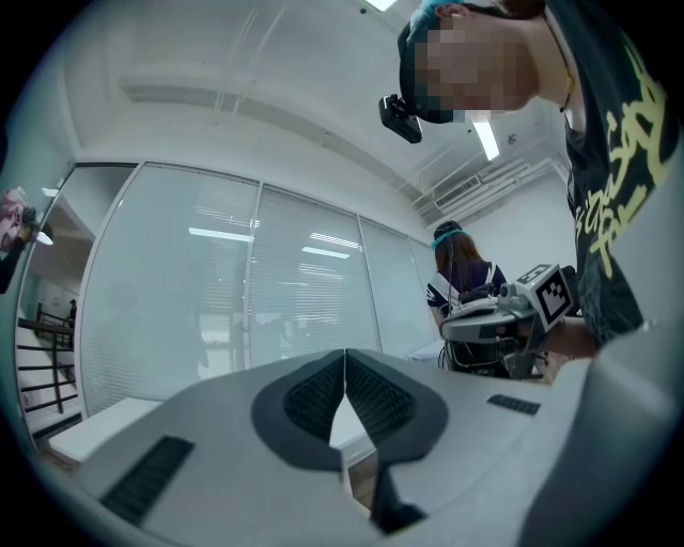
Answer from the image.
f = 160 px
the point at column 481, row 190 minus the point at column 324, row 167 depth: 41 centimetres
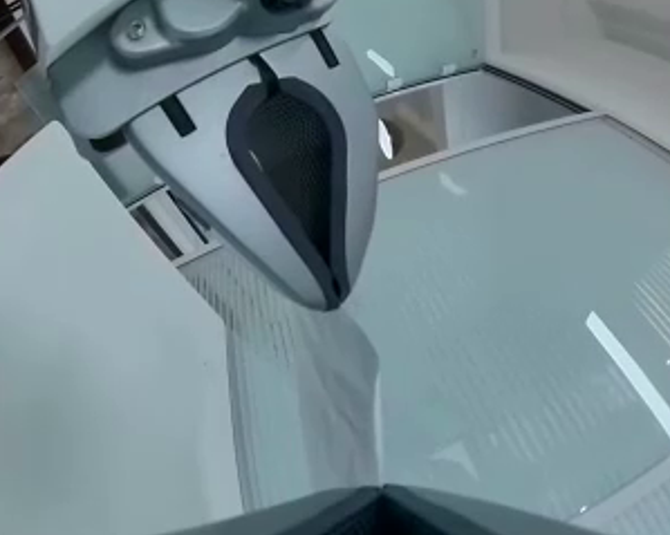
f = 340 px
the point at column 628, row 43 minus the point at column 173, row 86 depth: 134 centimetres
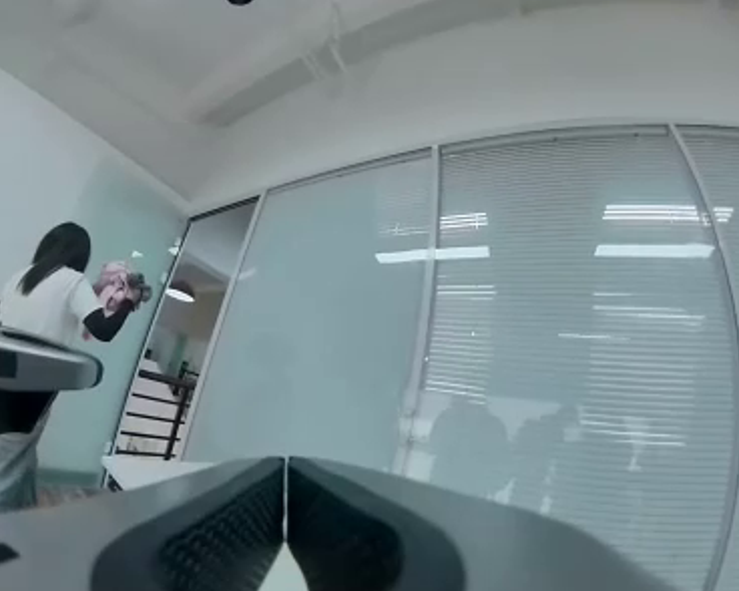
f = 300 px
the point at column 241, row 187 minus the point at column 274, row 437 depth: 84 centimetres
